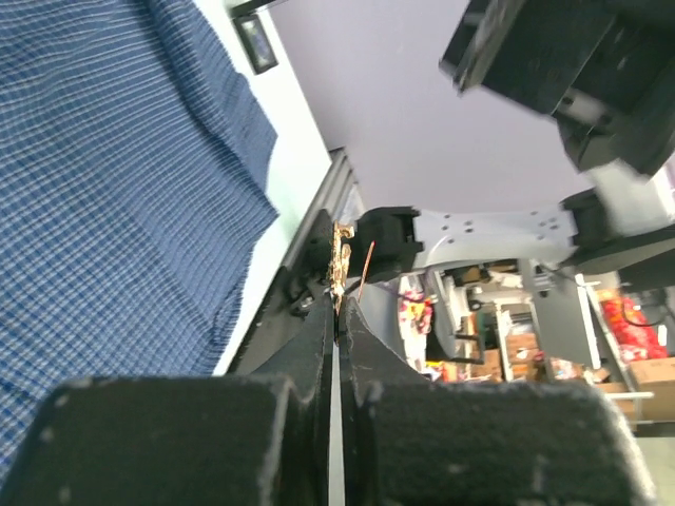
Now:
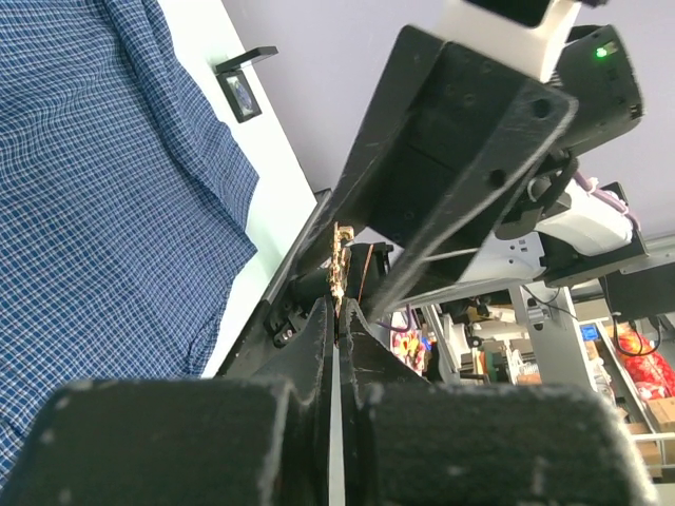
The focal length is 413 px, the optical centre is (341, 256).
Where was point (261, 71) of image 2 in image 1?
[277, 17]
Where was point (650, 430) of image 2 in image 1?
[628, 389]
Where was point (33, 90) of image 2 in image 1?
[41, 31]
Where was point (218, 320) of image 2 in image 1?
[241, 289]
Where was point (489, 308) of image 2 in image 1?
[492, 272]
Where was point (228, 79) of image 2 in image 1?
[244, 24]
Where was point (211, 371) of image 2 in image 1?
[235, 342]
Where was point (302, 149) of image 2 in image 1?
[316, 104]
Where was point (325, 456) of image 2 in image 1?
on the gripper
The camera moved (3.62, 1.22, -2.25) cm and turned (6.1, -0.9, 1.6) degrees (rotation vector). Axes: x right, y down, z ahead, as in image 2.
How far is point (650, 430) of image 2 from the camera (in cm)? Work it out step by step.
Same point in image 1: (628, 389)
Lens distortion: small
With the camera's turn undone = (628, 389) rotated by (-6.1, 0.9, -1.6) degrees = (654, 433)
Disparity in x = 654 − 650 = 4 px, too small to triangulate
Depth ≈ 398.4 cm
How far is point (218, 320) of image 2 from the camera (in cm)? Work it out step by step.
Same point in image 1: (241, 289)
Lens distortion: small
With the camera's turn undone = (241, 289) rotated by (-6.1, 0.9, -1.6) degrees = (248, 336)
Disparity in x = 248 − 218 = 30 px
Pixels from centre = 248 − 341 = -93 px
Depth = (focal length × move right − pixels from centre × move ahead) / disparity = (413 × 3.62 − (-93) × (-2.25)) / 30 = (1495.06 − 209.25) / 30 = 1285.81 / 30 = 42.9 cm
